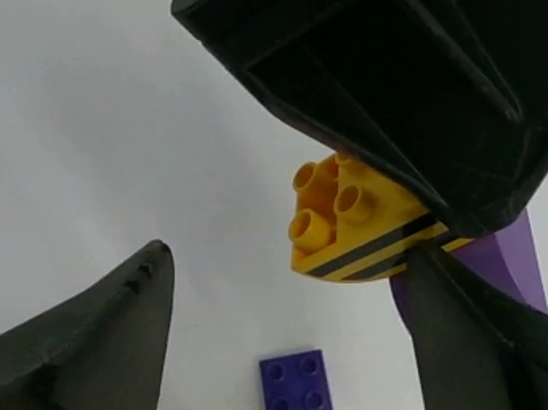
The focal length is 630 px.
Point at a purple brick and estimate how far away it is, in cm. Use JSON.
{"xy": [295, 385], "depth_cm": 29.8}
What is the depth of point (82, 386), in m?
0.08
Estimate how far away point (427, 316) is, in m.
0.13
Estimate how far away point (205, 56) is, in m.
0.40
